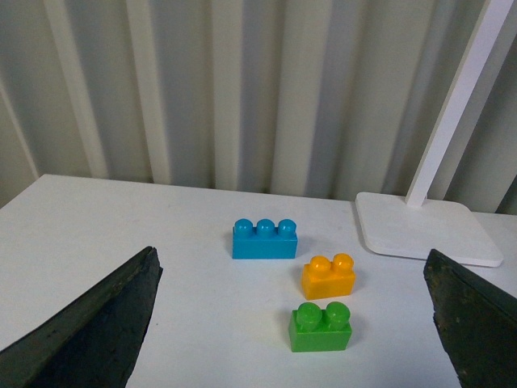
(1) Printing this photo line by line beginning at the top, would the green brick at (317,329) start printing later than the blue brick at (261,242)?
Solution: Yes.
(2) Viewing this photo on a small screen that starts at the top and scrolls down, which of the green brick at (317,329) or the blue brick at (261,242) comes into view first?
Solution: The blue brick.
